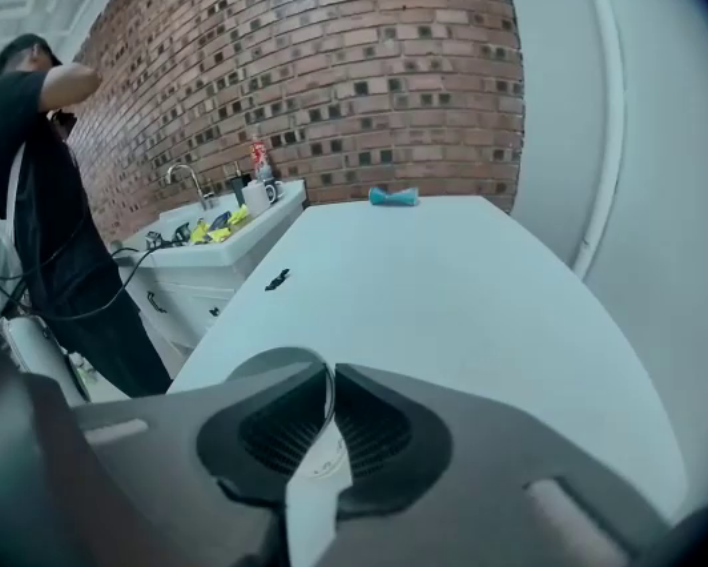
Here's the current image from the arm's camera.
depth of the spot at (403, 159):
0.63 meters
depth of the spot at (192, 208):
0.80 meters
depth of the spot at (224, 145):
0.64 meters
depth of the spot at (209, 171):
0.71 meters
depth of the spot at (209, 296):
0.53 meters
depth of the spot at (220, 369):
0.21 meters
